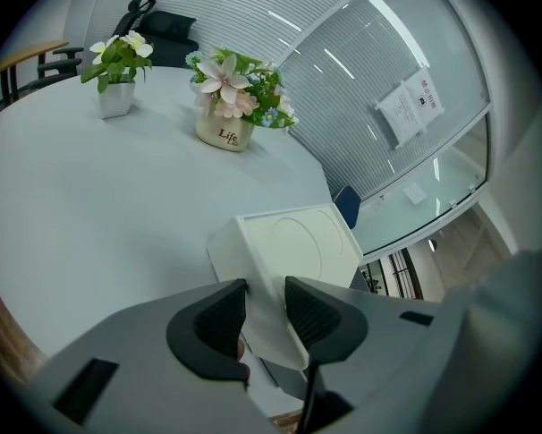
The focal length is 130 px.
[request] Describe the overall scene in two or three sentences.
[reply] A gripper with black ribbed fingertips is at a white box beside a pale tabletop. Two pots of flowers stand on the table, one of them with the word "Life" on it. Behind them is an office-like space with glass partitions, blinds and dark chairs.
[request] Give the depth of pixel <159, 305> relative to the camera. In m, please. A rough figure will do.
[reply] Roughly 0.05 m.
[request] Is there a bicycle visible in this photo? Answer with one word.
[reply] No
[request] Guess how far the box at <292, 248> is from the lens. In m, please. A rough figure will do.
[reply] It's 0.14 m away.
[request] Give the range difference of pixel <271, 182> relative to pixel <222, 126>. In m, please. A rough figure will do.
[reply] About 0.10 m further away.
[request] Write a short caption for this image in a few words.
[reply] Gripper holding a white box
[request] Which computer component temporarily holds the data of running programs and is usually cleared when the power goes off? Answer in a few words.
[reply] RAM (random-access memory)
